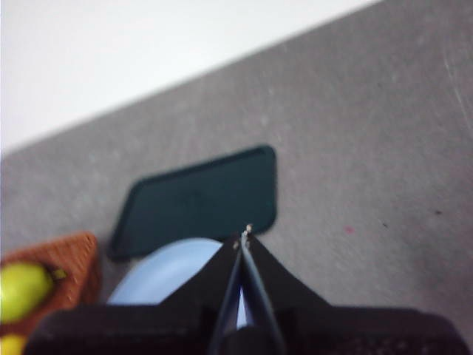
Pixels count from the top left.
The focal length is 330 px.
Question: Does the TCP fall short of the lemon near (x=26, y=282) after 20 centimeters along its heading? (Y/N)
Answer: Y

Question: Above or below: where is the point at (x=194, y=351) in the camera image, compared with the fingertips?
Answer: Below

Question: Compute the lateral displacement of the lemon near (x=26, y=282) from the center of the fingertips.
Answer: 28.6 centimeters left

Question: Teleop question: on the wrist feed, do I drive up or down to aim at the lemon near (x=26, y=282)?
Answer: Down

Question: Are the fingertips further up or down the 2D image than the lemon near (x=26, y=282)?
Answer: Up

